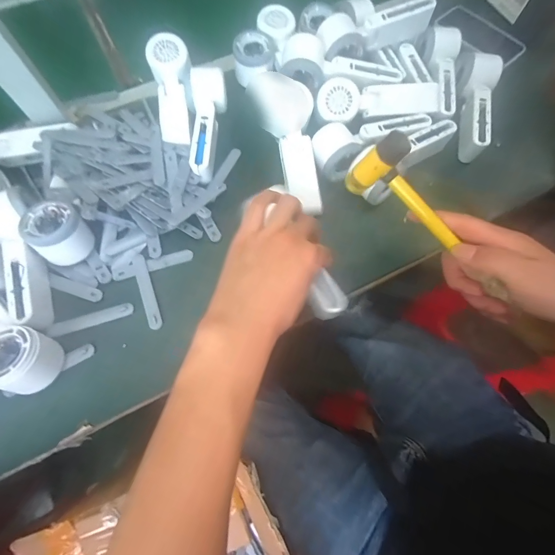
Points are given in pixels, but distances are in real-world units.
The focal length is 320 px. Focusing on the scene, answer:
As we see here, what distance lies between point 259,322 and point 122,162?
30.5 centimetres

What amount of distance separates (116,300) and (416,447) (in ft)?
1.406

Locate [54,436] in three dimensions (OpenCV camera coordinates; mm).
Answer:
(-221, 158, 316)

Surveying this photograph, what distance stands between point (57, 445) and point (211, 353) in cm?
23.1

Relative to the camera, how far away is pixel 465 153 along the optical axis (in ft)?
1.431

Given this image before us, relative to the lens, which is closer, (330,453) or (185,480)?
(185,480)

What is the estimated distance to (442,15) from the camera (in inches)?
21.64

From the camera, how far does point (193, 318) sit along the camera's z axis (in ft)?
1.288

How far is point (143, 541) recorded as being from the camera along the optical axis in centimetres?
18.6

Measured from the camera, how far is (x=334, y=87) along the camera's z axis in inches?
16.16

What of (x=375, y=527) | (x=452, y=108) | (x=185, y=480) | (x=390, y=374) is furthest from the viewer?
(x=390, y=374)

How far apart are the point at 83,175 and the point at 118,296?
155 millimetres

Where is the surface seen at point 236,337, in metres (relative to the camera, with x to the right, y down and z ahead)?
(-0.029, 0.043, 0.227)

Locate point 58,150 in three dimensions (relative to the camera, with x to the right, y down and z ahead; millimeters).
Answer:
(-267, -155, 389)

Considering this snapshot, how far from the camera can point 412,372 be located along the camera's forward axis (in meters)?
0.521

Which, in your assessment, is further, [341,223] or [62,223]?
[341,223]

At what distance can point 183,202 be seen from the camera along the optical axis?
0.398m

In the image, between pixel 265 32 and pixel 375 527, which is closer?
pixel 375 527

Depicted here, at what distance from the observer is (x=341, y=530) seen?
389mm

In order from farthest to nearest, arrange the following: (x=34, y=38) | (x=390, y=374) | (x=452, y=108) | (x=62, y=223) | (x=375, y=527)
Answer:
(x=34, y=38), (x=390, y=374), (x=452, y=108), (x=375, y=527), (x=62, y=223)

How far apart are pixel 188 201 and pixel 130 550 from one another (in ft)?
1.094

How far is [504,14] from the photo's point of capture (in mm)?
561

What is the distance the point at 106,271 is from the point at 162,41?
1.060 ft
